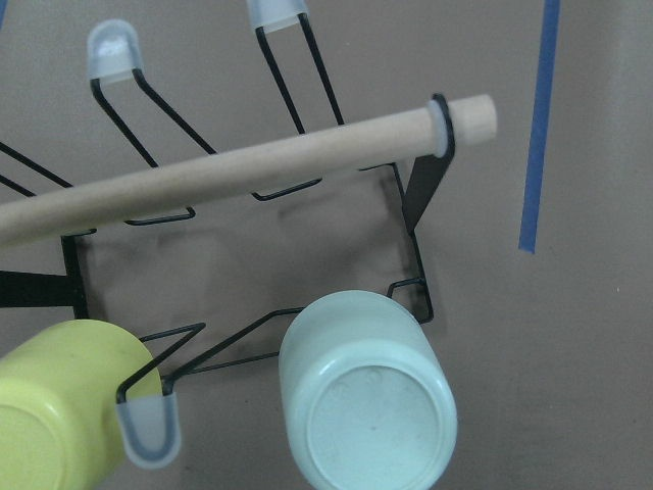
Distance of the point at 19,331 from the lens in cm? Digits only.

32.8

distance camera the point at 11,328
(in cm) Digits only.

32.8

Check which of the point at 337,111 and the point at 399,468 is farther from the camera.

point at 337,111

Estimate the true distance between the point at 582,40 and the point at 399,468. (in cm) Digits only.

30.8

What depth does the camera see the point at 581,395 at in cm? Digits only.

29.6

